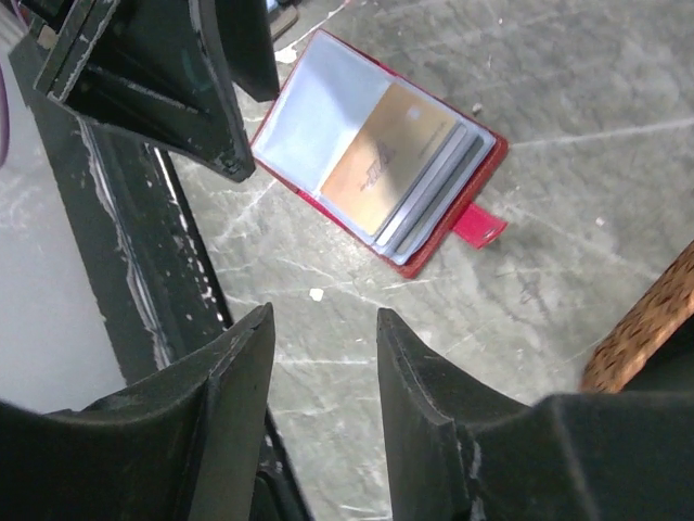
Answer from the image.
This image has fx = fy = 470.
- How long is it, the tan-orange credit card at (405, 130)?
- 3.4 in
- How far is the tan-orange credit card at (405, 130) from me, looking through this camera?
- 11.4 in
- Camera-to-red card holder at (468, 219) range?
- 11.3 in
